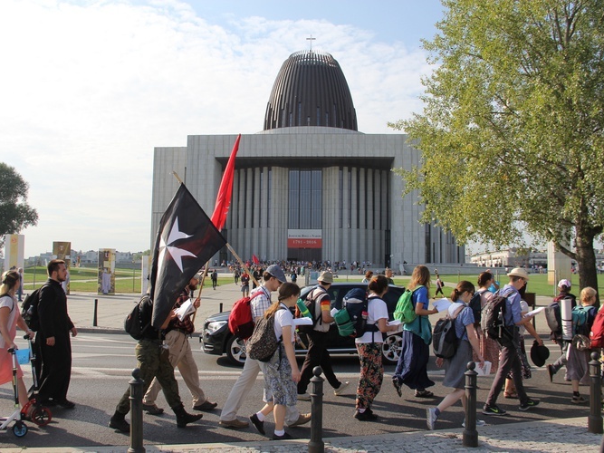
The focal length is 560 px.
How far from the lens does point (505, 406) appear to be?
24.7 ft

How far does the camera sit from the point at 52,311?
6.55 metres

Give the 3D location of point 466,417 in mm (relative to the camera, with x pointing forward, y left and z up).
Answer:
(5558, -1627, -1883)

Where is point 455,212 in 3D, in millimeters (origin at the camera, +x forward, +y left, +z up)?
(18964, -5187, 473)

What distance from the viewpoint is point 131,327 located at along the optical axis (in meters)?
6.03

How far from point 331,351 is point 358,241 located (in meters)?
68.2

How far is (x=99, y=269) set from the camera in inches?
1197

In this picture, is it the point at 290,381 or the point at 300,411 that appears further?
the point at 300,411

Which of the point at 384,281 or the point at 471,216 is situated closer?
the point at 384,281

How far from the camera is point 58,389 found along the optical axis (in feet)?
22.0

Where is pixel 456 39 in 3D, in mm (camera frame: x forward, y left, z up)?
(19812, -5451, 6585)

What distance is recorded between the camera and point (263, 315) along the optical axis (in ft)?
19.7

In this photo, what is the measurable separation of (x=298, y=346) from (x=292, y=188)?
228 ft

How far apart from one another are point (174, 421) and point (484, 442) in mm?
3464

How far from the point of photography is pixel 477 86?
1844 cm

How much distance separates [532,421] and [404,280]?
43.1m

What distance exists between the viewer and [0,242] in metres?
72.7

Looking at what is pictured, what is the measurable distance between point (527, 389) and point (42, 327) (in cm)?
689

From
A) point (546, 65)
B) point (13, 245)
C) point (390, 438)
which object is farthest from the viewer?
point (13, 245)

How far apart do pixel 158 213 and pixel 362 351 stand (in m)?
73.9

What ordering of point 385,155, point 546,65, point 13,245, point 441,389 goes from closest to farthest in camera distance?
1. point 441,389
2. point 546,65
3. point 13,245
4. point 385,155

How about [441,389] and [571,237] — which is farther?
[571,237]

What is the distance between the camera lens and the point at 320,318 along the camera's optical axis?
24.0 ft
